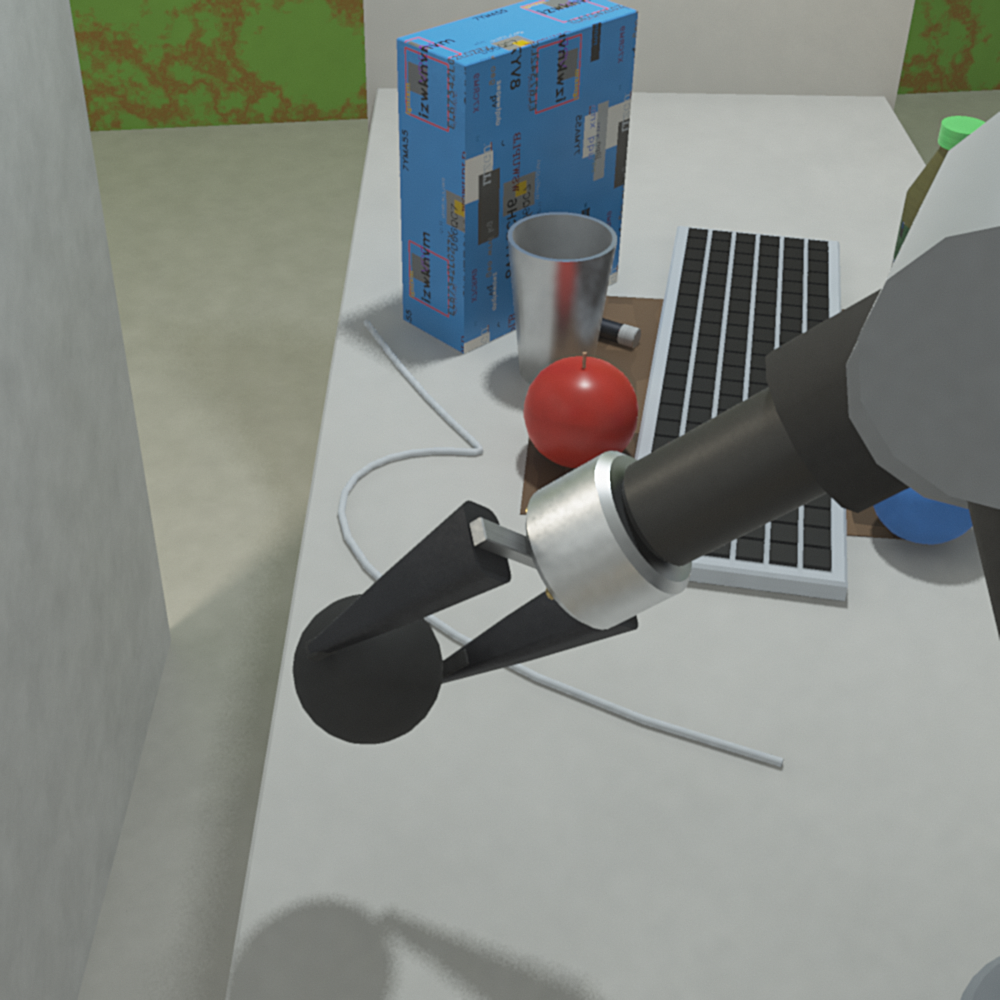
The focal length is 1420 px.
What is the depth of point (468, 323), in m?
1.000
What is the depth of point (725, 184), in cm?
125.2
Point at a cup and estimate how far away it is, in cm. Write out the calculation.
Position in the image: (558, 286)
Opposite edges: (513, 300), (606, 292)
Size in pixels = √((606 - 513)² + (300 - 292)²) = 93 px
True size ≈ 6.2 cm
Distance = focal length · true size / size in pixels = 1420 · 6.2 / 93 = 94.7 cm
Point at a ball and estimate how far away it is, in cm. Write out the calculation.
Position in the image: (369, 680)
Opposite edges: (297, 646), (435, 699)
Size in pixels = √((435 - 297)² + (699 - 646)²) = 148 px
True size ≈ 6.0 cm
Distance = focal length · true size / size in pixels = 1420 · 6.0 / 148 = 57.6 cm
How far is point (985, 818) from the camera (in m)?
0.680
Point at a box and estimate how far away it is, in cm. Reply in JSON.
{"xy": [505, 149], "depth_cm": 94.7}
